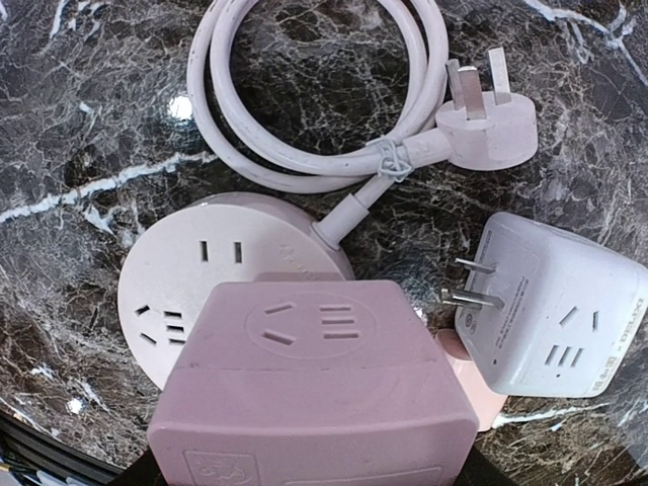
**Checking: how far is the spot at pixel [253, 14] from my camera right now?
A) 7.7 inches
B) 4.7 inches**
B) 4.7 inches

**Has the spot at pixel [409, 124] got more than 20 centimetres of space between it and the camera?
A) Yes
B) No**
B) No

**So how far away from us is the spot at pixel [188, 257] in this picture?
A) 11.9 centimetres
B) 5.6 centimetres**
A) 11.9 centimetres

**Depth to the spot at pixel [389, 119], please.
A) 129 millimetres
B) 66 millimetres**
A) 129 millimetres

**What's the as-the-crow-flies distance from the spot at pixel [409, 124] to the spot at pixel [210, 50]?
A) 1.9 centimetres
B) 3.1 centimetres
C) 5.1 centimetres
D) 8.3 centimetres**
D) 8.3 centimetres

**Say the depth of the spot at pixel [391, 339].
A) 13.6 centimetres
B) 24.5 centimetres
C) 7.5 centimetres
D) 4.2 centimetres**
C) 7.5 centimetres

